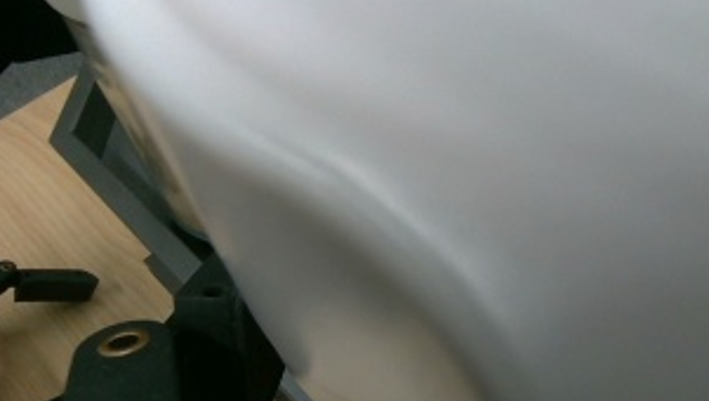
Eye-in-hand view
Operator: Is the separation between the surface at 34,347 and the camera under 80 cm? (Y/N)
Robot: Y
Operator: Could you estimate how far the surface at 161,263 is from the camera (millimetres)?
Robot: Approx. 203 mm
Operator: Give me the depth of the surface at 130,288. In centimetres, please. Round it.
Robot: Approx. 36 cm
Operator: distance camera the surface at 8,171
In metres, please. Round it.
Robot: Approx. 0.43 m
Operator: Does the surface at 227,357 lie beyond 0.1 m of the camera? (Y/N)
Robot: N
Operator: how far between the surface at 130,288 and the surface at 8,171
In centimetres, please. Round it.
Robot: Approx. 16 cm
